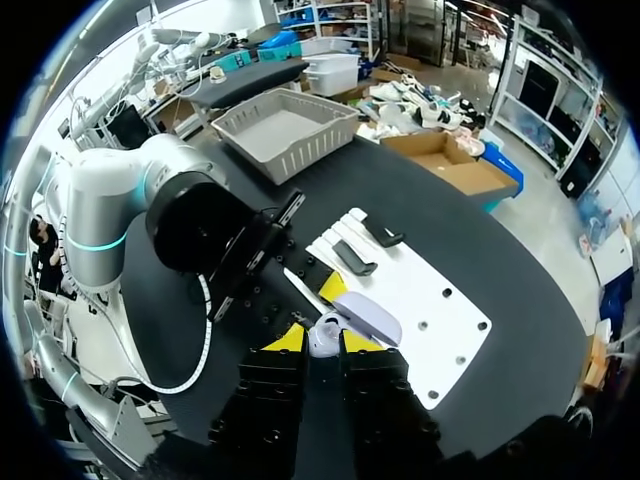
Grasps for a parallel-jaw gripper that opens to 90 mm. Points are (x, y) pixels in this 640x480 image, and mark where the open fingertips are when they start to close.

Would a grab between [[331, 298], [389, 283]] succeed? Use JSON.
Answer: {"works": false, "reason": "slips"}

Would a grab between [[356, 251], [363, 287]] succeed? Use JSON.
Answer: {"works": false, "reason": "slips"}

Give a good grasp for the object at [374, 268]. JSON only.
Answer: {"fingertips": [[342, 274], [362, 254]]}

